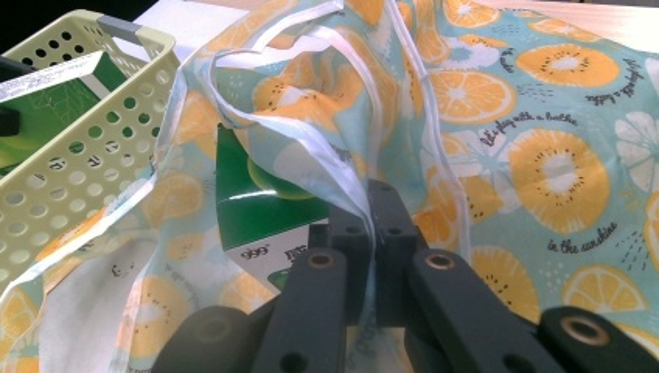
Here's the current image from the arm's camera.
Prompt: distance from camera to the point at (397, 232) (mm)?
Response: 80 millimetres or so.

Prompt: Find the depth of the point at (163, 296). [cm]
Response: Roughly 19.8 centimetres from the viewpoint.

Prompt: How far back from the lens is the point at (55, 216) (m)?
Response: I'd estimate 0.226 metres.

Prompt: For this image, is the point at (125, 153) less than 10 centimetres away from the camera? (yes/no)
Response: no

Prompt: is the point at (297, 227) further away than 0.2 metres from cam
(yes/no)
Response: no

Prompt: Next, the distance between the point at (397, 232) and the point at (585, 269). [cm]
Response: About 13.8 centimetres apart.

